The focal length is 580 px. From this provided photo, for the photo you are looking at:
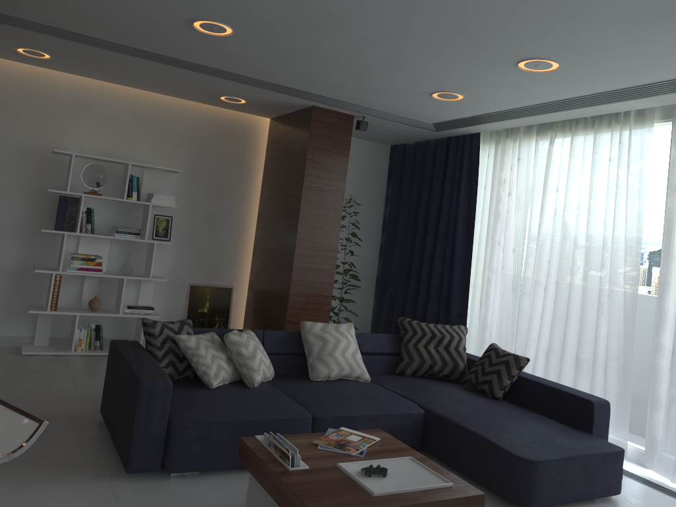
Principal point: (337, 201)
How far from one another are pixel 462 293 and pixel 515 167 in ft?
4.39

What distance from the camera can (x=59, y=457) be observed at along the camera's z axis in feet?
10.2

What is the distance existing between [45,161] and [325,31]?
10.9 ft

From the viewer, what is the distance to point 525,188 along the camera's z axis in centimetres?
530

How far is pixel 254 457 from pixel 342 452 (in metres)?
0.41

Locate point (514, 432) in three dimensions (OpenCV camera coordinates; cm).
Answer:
(105, 137, 346)

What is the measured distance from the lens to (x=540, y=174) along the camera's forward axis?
5178 mm

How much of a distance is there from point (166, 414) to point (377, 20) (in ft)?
7.82

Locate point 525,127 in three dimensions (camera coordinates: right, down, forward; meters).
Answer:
(1.74, -0.69, 5.42)

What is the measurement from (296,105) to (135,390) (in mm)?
3262

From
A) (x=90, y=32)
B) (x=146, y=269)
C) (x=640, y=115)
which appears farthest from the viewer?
(x=146, y=269)

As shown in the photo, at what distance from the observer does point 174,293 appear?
6.01 m

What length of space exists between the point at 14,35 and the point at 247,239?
9.78ft

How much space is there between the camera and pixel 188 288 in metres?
6.06

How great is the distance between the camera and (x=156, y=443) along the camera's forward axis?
299 centimetres

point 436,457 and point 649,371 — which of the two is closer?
point 436,457

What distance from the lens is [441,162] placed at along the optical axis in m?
6.27

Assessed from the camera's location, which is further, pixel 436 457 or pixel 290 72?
pixel 290 72

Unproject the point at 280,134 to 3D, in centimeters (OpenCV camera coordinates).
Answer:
(-59, -70, 607)

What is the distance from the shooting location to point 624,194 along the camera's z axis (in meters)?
4.46

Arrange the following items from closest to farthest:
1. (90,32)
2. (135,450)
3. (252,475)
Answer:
(252,475)
(135,450)
(90,32)

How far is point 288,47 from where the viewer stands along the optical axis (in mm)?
3873
